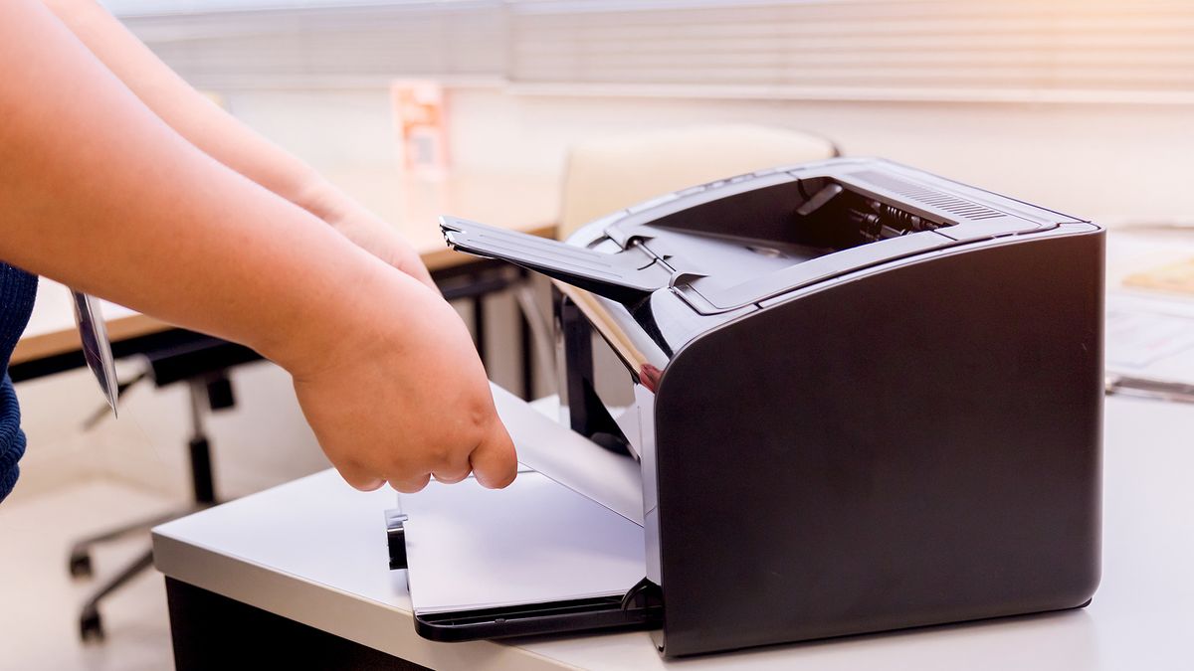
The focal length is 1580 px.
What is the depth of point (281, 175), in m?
1.065
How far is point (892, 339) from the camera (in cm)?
91.2
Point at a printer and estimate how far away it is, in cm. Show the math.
Location: (806, 411)
Opposite edges: (395, 516), (1102, 349)
Apparent size = √((1102 − 395)² + (516 − 349)²) = 726 px
Actual size ≈ 42.4 cm
Distance = focal length × actual size ÷ apparent size = 1580 × 42.4 ÷ 726 = 92.3 cm
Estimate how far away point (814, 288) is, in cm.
90.6
